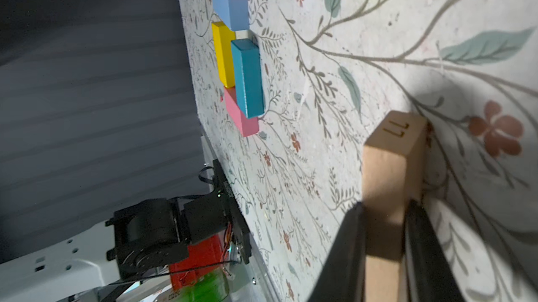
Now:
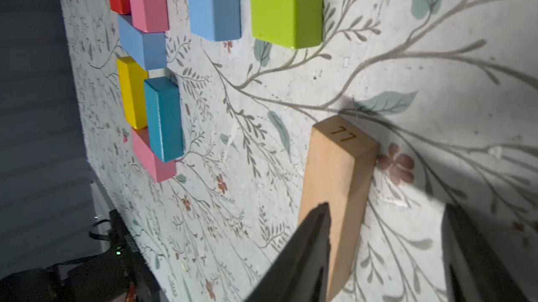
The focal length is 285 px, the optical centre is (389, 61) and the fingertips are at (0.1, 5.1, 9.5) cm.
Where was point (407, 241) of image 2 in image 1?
[504, 229]
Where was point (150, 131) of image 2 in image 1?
[237, 90]
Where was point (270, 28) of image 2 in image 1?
out of view
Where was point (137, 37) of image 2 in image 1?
out of view
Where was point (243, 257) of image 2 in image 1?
[315, 216]
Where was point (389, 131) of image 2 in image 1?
[487, 85]
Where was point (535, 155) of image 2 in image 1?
out of view
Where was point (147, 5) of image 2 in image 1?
out of view
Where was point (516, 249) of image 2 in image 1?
out of view
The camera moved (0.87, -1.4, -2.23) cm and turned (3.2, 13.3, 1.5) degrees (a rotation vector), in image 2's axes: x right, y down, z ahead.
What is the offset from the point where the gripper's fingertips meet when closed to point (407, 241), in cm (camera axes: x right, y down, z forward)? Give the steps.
Same point in image 1: (504, 229)
Lens distortion: small
Without the rotation = (504, 229) rotated by (-3.2, -13.3, -1.5) degrees = (439, 237)
Disparity in x = 439 - 407 = 32 px
Pixels from centre = 439 - 389 = 50 px
Depth = (focal length * move right - pixels from centre * move ahead) / disparity = (285 * 0.87 - 50 * (-2.23)) / 32 = (247.95 - (-111.5)) / 32 = 359.45 / 32 = 11.2 cm
Right of the camera ≈ 0.7 cm
Down from the camera ≈ 6.6 cm
From the fingertips = (right, down, depth) - fingertips = (0.7, 6.6, 11.2) - (0.1, 5.1, 9.5) = (0.6, 1.5, 1.7) cm
Between the fingers? no
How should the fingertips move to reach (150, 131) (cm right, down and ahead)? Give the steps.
Same point in image 1: (237, 90)
Lens distortion: small, but non-square pixels can throw off triangulation
Depth ≈ 23.8 cm
Right of the camera ≈ -20.0 cm
Down from the camera ≈ 5.5 cm
From the fingertips = (right, down, depth) - fingertips = (-20.0, 5.5, 23.8) - (0.1, 5.1, 9.5) = (-20.1, 0.4, 14.3) cm
Between the fingers? no
